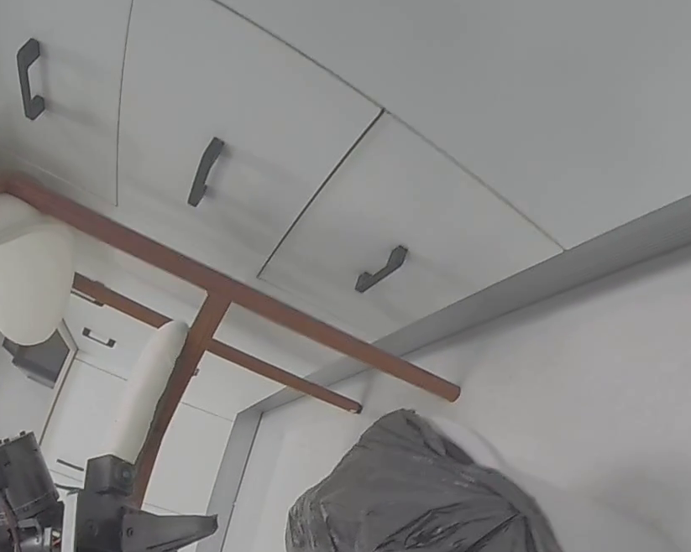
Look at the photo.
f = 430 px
### Find the real distance, not the image one, between the spot at pixel (203, 273) and the spot at pixel (272, 170). Use millimeters. Digits only.
164

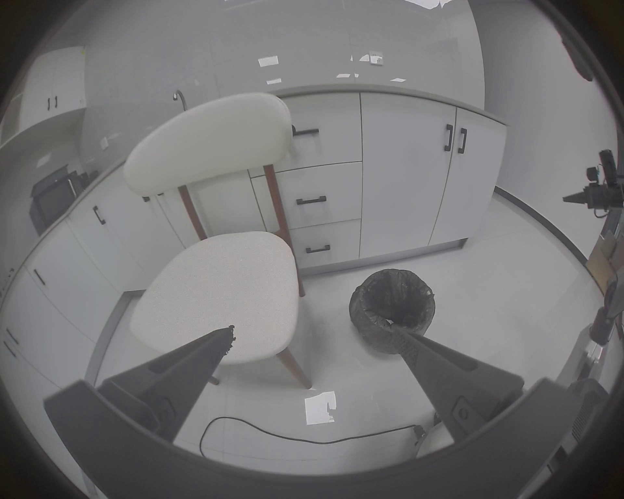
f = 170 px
### Find the real distance, not the image one, between the spot at pixel (410, 307) and the spot at pixel (185, 180). Use millimeters. Digits only.
785

